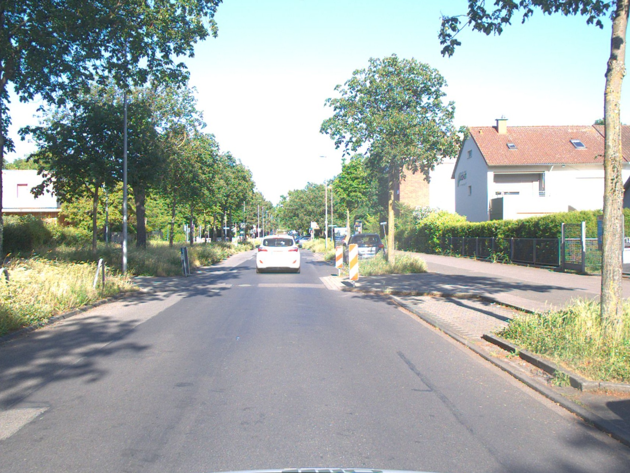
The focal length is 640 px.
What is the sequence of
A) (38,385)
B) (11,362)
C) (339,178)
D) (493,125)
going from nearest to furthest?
(38,385) → (11,362) → (339,178) → (493,125)

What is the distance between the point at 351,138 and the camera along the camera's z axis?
25.9m

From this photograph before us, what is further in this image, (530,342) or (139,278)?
(139,278)

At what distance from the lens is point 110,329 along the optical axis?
10.6 metres

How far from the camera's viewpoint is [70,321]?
11843mm

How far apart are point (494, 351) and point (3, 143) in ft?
43.4

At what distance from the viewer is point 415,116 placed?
23.0 m

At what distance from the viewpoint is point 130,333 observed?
10020 mm

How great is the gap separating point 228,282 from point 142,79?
6783mm

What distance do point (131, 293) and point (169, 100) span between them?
49.8 ft

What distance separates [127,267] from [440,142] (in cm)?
1161

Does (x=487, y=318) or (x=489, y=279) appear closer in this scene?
(x=487, y=318)

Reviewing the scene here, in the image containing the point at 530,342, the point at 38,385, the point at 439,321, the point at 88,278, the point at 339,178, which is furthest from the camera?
the point at 339,178

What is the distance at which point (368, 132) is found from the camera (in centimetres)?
2350

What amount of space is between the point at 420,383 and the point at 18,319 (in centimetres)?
706

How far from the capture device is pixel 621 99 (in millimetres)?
8009

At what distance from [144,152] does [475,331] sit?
59.4 ft

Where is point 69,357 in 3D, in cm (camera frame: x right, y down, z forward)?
(-318, 149, 817)

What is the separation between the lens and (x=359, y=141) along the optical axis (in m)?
23.8

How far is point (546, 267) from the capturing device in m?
23.1

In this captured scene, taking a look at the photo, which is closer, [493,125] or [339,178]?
[339,178]

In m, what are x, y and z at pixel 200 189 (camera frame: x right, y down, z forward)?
(-7.73, -3.00, 42.74)

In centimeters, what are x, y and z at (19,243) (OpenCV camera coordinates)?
(-1796, 43, 3817)
